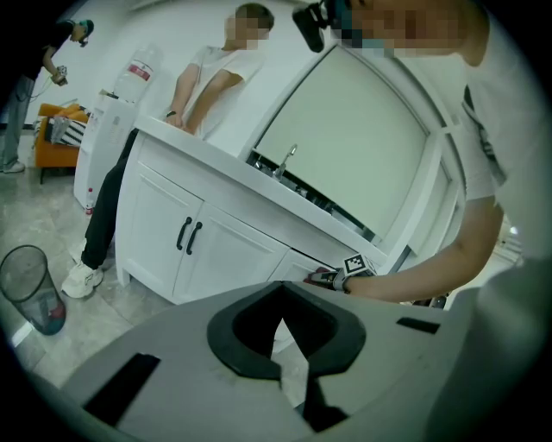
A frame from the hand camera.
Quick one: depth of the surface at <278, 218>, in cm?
approximately 36.8cm
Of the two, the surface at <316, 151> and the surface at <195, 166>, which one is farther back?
the surface at <316, 151>
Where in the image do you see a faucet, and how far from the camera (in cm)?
<282, 167>, 64.3cm
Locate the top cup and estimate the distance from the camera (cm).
can't see any top cup
